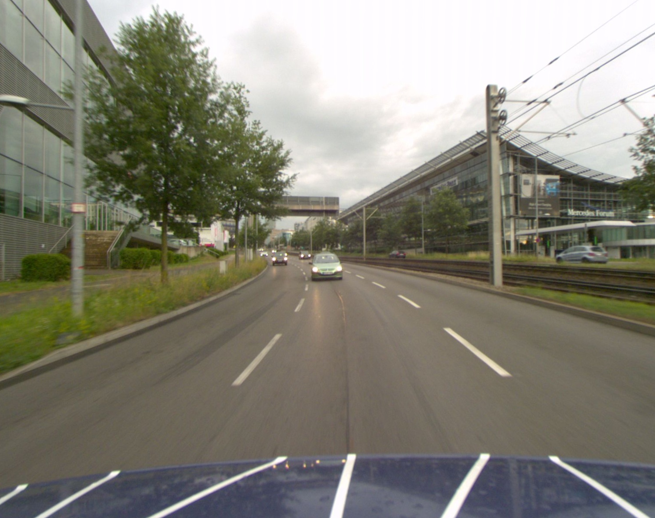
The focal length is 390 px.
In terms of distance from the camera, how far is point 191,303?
42.8 ft

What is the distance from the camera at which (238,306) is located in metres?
13.3

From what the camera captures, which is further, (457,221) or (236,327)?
(457,221)

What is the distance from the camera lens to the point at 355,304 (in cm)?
1239

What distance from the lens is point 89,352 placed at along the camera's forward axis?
24.2ft

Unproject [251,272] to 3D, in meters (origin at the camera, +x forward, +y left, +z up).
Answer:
(26.36, 4.86, -0.88)

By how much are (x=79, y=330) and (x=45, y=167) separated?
957 inches

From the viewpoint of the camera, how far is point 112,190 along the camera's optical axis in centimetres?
1305

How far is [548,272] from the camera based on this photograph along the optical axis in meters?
18.6

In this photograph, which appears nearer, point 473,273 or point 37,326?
point 37,326

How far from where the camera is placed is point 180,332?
30.2 feet

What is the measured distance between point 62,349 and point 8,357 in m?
0.93

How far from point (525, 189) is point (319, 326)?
6763cm

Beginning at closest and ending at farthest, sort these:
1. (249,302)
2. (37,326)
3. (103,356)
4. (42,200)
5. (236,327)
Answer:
(103,356) < (37,326) < (236,327) < (249,302) < (42,200)

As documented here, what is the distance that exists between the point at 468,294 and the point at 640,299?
4.93 m

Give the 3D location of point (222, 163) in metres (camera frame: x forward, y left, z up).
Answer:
(13.24, 3.38, 3.15)

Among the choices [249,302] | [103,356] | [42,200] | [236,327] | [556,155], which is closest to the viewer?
[103,356]

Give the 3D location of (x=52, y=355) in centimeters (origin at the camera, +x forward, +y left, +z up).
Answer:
(683, 448, -159)

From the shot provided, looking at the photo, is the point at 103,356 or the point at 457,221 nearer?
the point at 103,356

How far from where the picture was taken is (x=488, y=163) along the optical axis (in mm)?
14645

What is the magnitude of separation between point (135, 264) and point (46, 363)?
23.9 metres

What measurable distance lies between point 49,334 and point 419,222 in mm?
72749

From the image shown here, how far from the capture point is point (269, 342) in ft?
25.2
